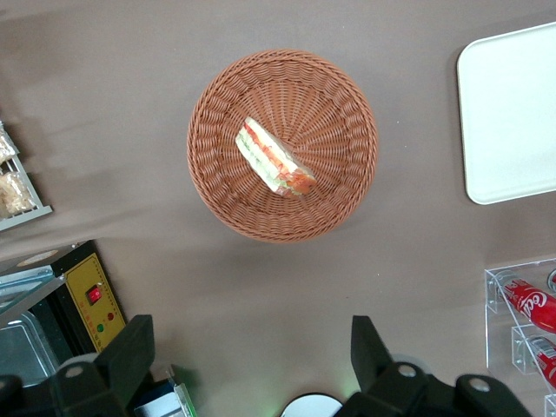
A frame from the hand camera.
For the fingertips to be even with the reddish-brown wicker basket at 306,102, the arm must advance 16 inches.
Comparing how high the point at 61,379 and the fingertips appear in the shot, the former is lower.
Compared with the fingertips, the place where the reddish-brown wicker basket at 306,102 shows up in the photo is higher.
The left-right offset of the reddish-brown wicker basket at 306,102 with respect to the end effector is 2 inches to the right.
